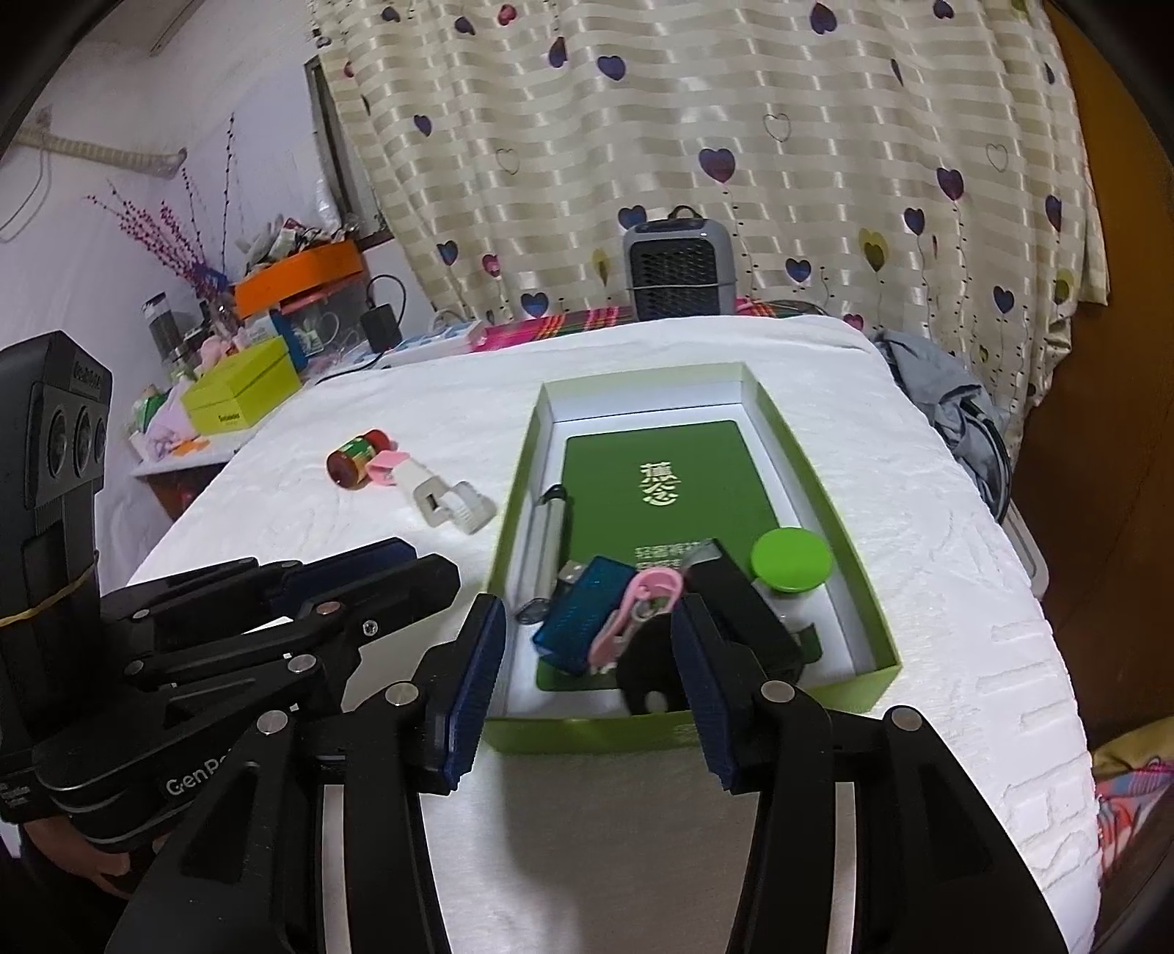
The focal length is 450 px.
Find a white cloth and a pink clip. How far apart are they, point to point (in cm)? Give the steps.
White cloth: pixel (552, 853), depth ≈ 11.7 cm
Pink clip: pixel (658, 581), depth ≈ 18.3 cm
Offset across the image ≈ 9.5 cm
Depth offset = 18.3 − 11.7 = 6.6 cm
Total distance = √(offset across the image² + depth offset²) = √(9.5² + 6.6²) = 11.6 cm
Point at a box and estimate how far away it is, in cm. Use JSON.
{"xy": [715, 389], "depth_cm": 30.7}
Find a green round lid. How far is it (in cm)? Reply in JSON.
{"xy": [789, 558], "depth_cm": 16.0}
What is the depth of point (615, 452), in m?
0.288
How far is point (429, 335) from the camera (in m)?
0.595
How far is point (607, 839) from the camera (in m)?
0.118
